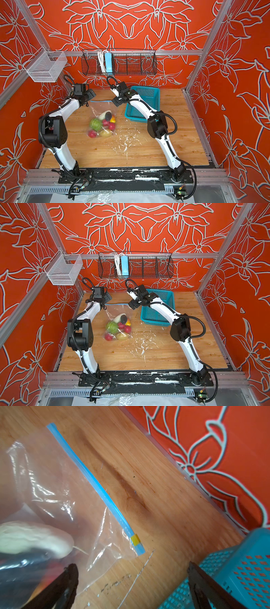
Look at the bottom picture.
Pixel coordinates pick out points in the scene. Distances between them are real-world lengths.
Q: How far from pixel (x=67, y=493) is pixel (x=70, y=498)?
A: A straight line from pixel (x=70, y=498) to pixel (x=67, y=493) would be 1.3 centimeters long.
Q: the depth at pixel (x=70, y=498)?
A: Along the camera's viewing axis, pixel (x=70, y=498) is 24.0 centimeters out.
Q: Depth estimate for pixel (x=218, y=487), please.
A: Relative to the camera, pixel (x=218, y=487) sits at a depth of 28.9 centimeters.
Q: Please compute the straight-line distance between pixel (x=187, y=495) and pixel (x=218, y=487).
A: Measured point to point, pixel (x=187, y=495) and pixel (x=218, y=487) are 7.9 centimeters apart.
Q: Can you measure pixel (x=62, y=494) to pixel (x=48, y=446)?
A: From pixel (x=62, y=494) to pixel (x=48, y=446) it is 12.1 centimeters.
